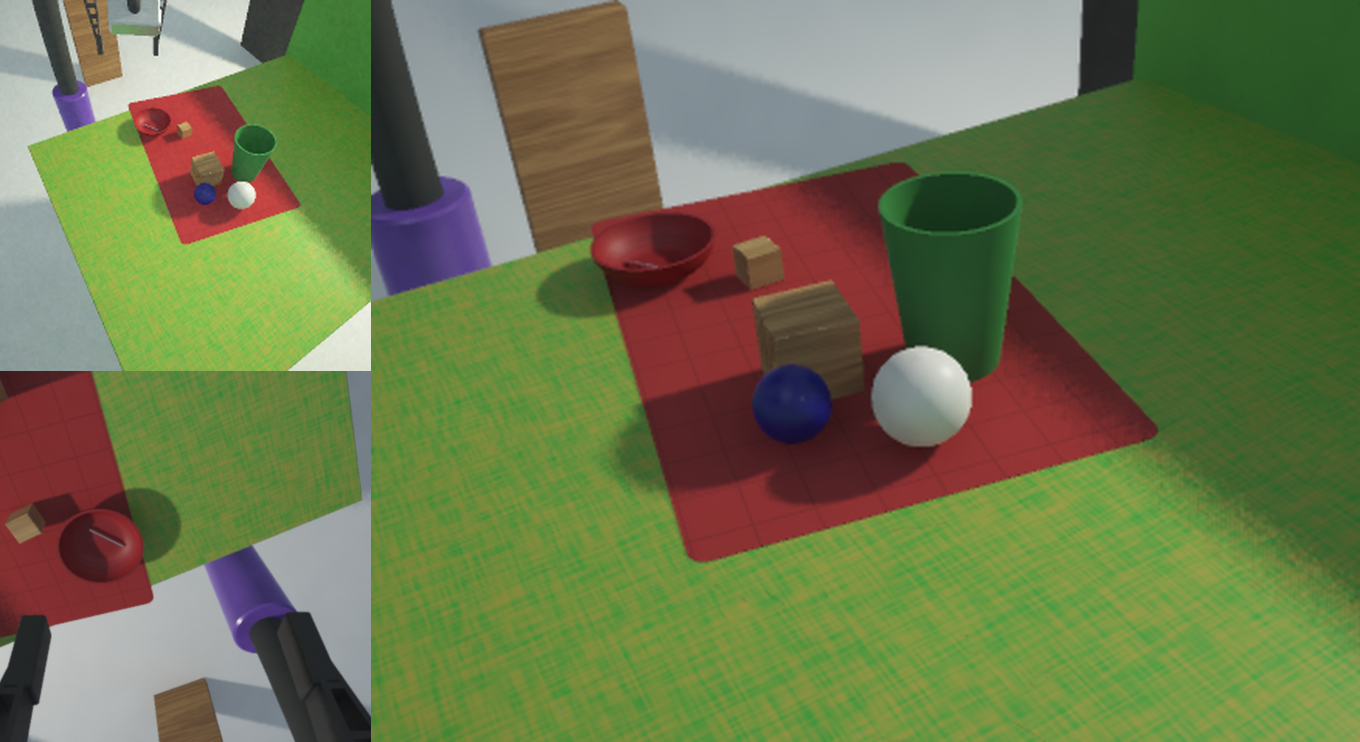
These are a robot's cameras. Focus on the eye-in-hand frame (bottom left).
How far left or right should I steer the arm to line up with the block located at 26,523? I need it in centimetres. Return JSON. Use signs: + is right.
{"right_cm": -11.9}

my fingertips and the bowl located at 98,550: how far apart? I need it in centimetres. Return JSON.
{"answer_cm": 30.0}

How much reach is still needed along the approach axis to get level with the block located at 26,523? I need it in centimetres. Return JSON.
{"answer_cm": 21.7}

